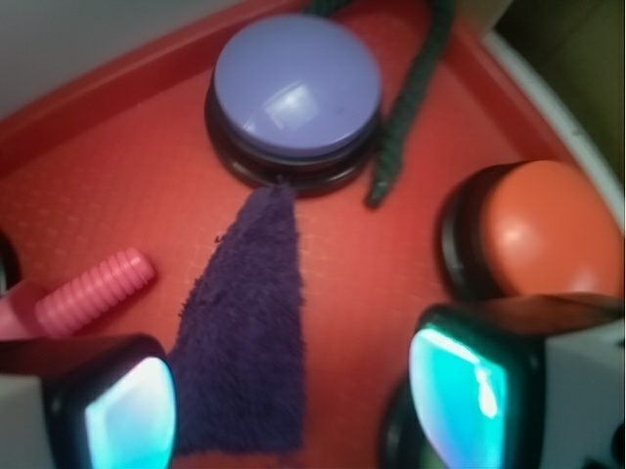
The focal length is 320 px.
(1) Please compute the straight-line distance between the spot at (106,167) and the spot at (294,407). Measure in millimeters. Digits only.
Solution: 139
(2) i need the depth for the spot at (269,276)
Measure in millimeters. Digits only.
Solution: 125
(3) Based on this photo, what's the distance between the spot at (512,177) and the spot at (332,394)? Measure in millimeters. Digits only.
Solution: 120
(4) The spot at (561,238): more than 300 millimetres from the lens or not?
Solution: no
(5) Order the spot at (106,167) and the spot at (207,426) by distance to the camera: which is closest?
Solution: spot at (207,426)
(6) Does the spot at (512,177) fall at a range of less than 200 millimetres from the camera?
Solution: yes
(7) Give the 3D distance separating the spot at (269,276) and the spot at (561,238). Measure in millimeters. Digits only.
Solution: 120
